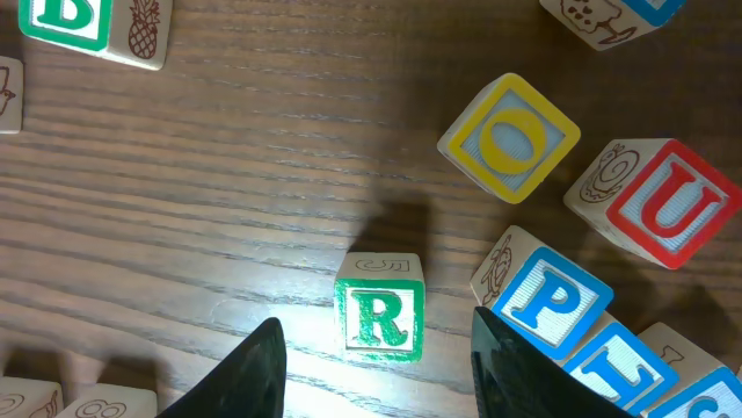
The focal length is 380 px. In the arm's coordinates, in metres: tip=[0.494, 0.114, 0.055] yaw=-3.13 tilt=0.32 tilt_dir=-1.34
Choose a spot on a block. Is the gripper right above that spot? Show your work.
Block: at (511, 137)
Spot straight below the gripper: (373, 303)
Error right in the image ≈ 0.042 m
Error up in the image ≈ 0.054 m
Image right, in the arm's axes = (cos(yaw), sin(yaw)) = (cos(-3.13), sin(-3.13)) = (-1.000, -0.012)
Image up, in the arm's axes = (-sin(yaw), cos(yaw)) = (0.012, -1.000)
Move = error right × image right + error up × image up = 0.042 × (-1.000, -0.012) + 0.054 × (0.012, -1.000) = (-0.041, -0.055) m
Target = tip + move = (0.494, 0.114) + (-0.041, -0.055) = (0.453, 0.059) m
Length of the move = √((-0.041)² + (-0.055)²) = 0.069 m
Lined up (within 0.02 m)? 0.069 ≥ 0.02, so no
